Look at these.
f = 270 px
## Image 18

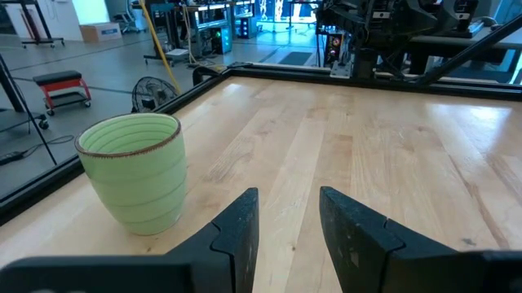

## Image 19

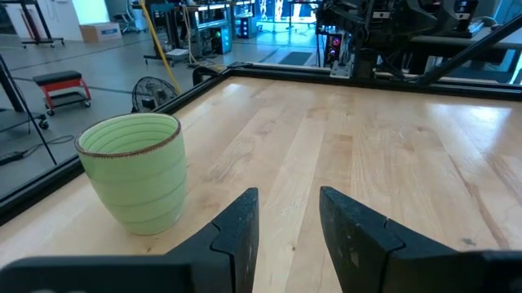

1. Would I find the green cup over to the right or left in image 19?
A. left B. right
A.
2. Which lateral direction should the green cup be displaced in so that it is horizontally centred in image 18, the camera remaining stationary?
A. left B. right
B.
